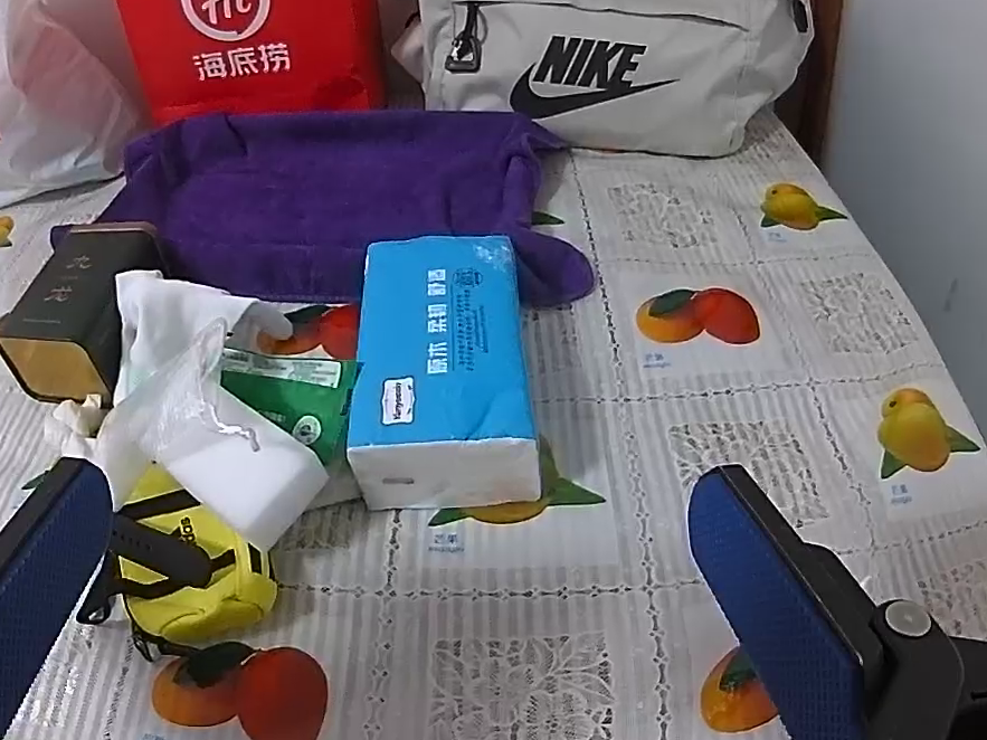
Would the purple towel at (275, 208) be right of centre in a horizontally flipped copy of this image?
yes

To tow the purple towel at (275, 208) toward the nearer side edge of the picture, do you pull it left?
yes

